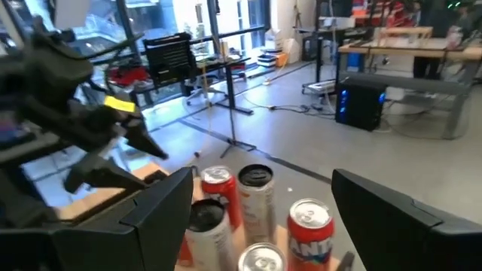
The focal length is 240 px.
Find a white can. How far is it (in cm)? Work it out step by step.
Position in the image: (254, 176)
Edges: (241, 205), (273, 203)
Apparent size = √((273 − 241)² + (205 − 203)²) = 32 px
Actual size ≈ 4.9 cm
Distance from the camera = focal length × actual size / apparent size = 240 × 4.9 / 32 = 36.8 cm
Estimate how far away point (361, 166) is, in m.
2.225
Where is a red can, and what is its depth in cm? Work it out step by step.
Position in the image: (310, 220)
Edges: (289, 234), (332, 234)
Apparent size = 332 − 289 = 43 px
Actual size ≈ 5.6 cm
Distance from the camera = focal length × actual size / apparent size = 240 × 5.6 / 43 = 31.3 cm
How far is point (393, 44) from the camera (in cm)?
254.2
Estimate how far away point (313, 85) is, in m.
3.762
